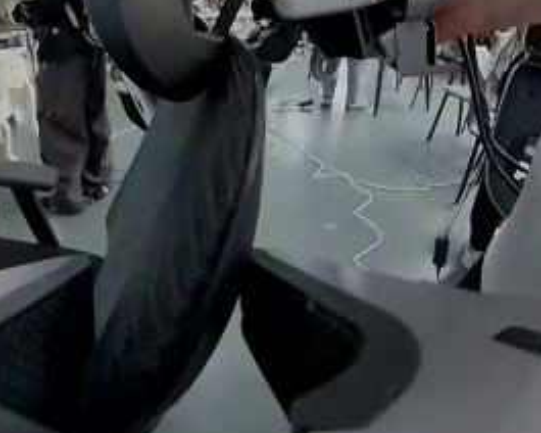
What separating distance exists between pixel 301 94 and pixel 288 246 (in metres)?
2.040

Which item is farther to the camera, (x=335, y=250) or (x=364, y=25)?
(x=335, y=250)

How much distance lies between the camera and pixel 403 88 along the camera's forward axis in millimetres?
3282

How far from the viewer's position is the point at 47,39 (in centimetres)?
84.2

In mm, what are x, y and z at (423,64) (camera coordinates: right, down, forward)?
(143, -121, 252)

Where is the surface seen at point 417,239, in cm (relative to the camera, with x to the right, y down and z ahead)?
(67.7, 13.2, 151.1)

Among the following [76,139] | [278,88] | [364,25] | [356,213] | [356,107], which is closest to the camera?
[364,25]

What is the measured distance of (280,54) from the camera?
0.847 feet

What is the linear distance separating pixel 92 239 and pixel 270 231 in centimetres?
81.7

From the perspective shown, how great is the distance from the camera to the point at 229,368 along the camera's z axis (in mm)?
1026

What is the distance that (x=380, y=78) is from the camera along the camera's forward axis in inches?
99.74

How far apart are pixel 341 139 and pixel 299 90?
1.105m

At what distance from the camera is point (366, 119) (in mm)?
2568

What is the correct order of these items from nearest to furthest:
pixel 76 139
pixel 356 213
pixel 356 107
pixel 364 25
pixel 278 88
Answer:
pixel 364 25 < pixel 76 139 < pixel 356 213 < pixel 356 107 < pixel 278 88

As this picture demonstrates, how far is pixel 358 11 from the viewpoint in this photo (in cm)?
24.0

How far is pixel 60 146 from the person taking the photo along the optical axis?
1.158 meters

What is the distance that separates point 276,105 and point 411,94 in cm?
149.3

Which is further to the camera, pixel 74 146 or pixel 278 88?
pixel 278 88

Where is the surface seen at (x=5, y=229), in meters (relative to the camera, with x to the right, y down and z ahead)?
(-1.248, 0.167, 1.190)

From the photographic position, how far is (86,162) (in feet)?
4.417

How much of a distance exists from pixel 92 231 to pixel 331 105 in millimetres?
2289

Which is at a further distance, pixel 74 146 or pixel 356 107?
pixel 356 107

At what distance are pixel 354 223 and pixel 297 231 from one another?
285 millimetres
